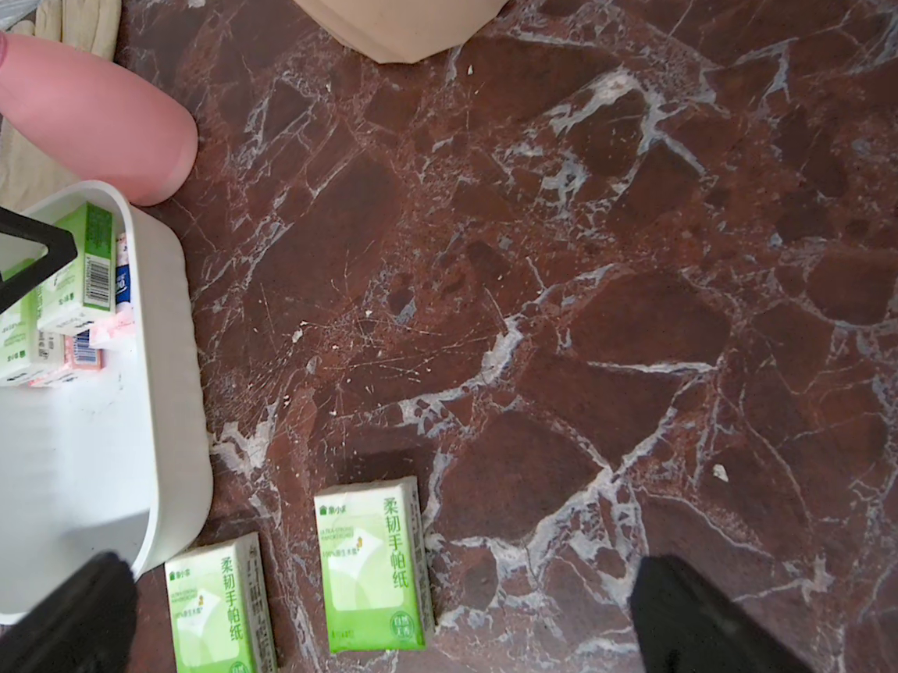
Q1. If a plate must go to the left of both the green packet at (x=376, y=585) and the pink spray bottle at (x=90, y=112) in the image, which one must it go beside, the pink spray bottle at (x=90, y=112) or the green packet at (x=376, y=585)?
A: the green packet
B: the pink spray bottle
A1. B

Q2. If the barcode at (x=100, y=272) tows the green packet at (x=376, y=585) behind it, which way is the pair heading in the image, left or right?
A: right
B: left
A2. B

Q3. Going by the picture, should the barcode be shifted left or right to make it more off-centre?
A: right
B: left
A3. B

